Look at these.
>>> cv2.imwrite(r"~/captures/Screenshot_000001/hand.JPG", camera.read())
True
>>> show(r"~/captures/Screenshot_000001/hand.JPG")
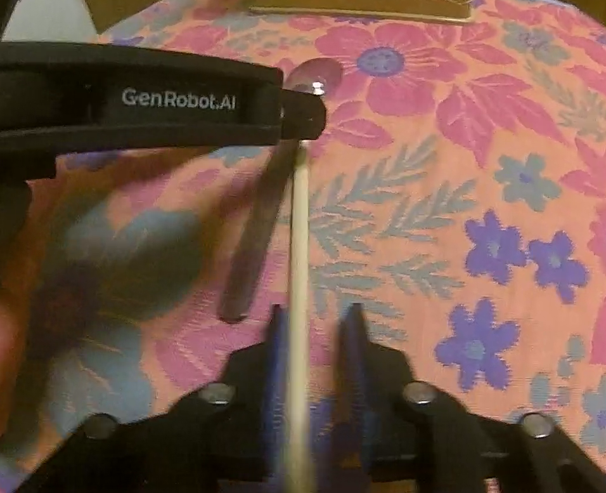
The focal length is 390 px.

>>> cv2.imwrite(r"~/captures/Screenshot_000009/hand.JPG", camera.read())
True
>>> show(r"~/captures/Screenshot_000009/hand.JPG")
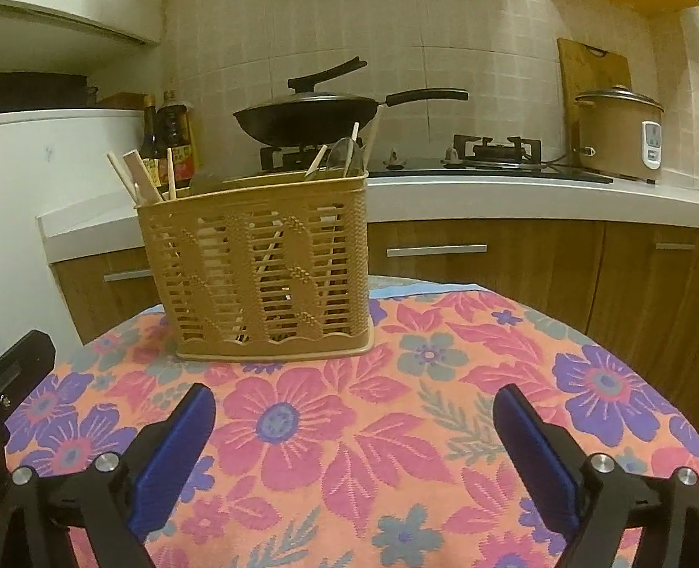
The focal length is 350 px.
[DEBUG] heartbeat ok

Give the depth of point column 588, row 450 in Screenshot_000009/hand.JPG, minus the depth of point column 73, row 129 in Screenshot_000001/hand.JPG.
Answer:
10.5 cm
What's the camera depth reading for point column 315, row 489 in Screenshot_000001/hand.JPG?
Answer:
approx. 10.2 cm
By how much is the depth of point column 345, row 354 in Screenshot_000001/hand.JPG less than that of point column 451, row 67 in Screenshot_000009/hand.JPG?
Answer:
74.0 cm
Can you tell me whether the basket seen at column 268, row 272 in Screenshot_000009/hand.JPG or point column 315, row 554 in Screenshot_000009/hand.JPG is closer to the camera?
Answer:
point column 315, row 554 in Screenshot_000009/hand.JPG
